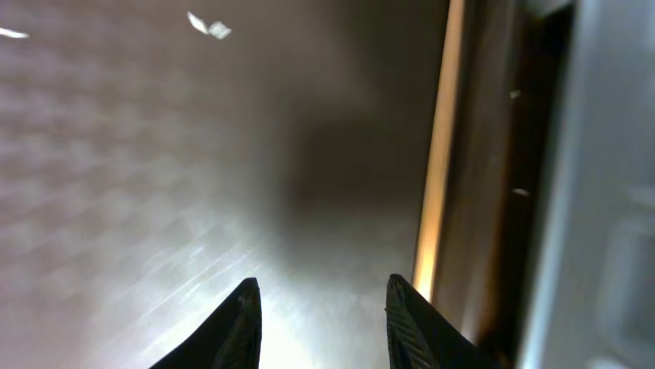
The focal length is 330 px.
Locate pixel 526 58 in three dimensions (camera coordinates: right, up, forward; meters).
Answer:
(0.083, 0.051, 0.135)

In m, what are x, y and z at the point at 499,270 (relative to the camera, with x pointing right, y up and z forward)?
(0.073, -0.036, 0.136)

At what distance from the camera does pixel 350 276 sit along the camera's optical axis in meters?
0.143

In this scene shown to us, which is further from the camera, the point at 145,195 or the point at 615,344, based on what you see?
the point at 145,195

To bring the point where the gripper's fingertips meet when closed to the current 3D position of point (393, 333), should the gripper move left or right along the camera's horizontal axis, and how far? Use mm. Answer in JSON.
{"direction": "right", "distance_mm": 19}

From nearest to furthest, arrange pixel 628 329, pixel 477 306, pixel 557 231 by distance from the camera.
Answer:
pixel 628 329 → pixel 557 231 → pixel 477 306

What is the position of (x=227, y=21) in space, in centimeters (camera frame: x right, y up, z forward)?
(-4.1, 6.9, 14.0)

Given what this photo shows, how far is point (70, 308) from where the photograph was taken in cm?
14.1

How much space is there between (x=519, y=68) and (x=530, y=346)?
0.106 meters

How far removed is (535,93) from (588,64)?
28 millimetres

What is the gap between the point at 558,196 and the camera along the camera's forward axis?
11.1 centimetres

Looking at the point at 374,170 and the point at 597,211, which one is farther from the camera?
the point at 374,170

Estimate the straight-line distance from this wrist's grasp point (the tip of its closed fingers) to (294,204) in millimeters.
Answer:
55

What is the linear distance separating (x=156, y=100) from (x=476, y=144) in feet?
0.448

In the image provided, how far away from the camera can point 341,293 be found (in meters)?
0.143

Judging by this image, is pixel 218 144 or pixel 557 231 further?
pixel 218 144

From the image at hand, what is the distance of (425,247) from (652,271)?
70mm

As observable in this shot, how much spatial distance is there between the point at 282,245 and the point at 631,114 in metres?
0.124

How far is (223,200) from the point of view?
14.2 centimetres

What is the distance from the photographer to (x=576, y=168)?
0.105 meters

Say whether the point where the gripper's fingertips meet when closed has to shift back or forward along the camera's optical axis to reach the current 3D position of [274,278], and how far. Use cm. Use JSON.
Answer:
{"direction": "forward", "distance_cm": 4.8}

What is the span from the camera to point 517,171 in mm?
135

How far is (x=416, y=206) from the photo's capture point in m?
0.143

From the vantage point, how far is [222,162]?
5.56 inches

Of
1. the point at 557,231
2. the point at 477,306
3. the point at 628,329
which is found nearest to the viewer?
the point at 628,329

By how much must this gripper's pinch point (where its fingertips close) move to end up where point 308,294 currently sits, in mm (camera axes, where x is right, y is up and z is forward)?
(-7, -13, 48)

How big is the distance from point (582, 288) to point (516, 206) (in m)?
0.043
